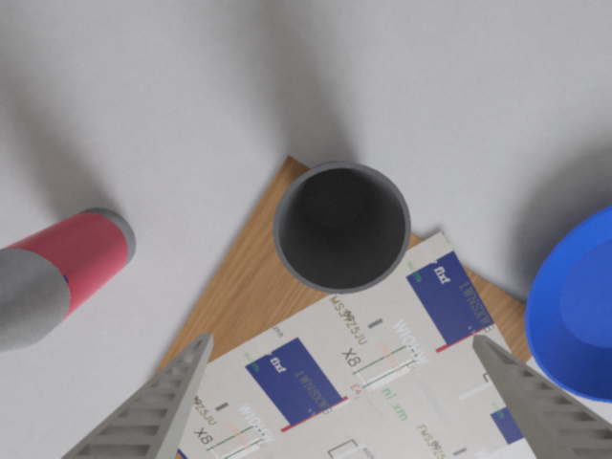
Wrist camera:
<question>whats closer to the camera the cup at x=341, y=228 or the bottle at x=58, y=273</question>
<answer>The bottle.</answer>
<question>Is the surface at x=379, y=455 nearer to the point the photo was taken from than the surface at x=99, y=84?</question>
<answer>no</answer>
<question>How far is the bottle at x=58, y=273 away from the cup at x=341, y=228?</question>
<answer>Straight line: 180 mm.</answer>
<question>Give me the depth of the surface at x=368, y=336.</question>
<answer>333 mm from the camera.</answer>
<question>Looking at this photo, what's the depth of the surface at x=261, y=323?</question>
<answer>The surface at x=261, y=323 sits about 331 mm away.</answer>
